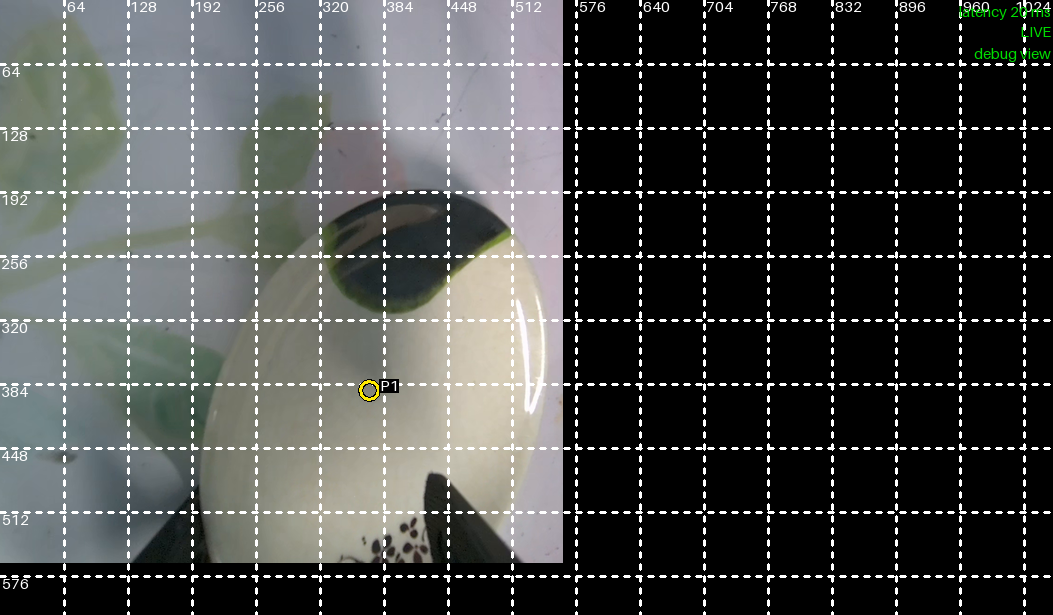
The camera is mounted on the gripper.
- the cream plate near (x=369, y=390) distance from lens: 117 mm.
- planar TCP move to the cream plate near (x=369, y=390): Right: 17 mm; up: 8 mm.
